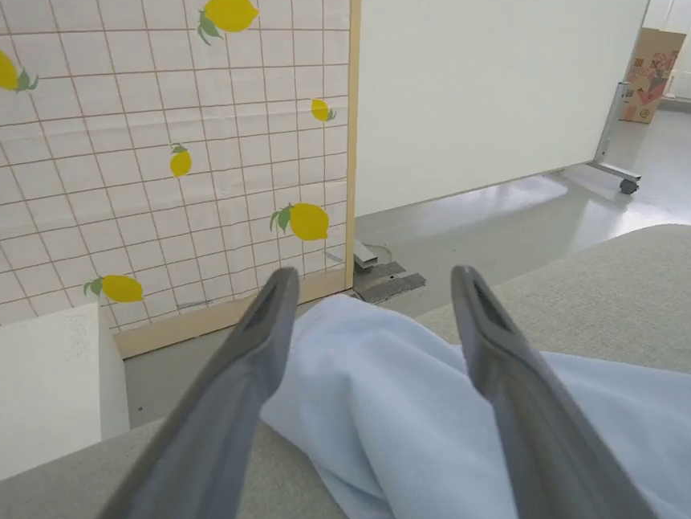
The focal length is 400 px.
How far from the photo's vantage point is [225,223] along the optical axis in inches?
26.95

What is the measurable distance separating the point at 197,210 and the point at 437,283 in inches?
23.12

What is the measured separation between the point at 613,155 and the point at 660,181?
0.856 feet

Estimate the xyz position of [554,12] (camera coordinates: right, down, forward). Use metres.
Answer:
(0.554, -0.656, 0.991)

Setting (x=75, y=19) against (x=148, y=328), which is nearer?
(x=75, y=19)

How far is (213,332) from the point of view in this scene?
79.8 cm

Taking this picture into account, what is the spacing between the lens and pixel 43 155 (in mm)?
511

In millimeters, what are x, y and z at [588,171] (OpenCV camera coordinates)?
(993, -361, 1554)

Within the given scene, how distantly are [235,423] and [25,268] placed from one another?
2.210ft

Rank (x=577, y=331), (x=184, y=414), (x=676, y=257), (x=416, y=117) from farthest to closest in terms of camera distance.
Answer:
(x=416, y=117)
(x=676, y=257)
(x=577, y=331)
(x=184, y=414)

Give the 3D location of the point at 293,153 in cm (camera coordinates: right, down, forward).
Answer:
(-9.0, -18.4, 67.3)

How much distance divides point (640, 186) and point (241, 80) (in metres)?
1.568

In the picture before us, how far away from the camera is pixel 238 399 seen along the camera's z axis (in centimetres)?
7.3

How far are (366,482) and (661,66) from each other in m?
2.758

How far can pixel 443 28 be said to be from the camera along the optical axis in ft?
2.839

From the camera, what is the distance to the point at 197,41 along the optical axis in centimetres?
52.6

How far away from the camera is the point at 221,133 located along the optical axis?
1.980ft

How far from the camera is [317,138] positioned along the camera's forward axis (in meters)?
0.680

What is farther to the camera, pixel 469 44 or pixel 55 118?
pixel 469 44

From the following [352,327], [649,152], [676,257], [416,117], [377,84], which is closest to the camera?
[352,327]

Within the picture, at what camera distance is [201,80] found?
0.553m

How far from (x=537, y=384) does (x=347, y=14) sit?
0.666 metres
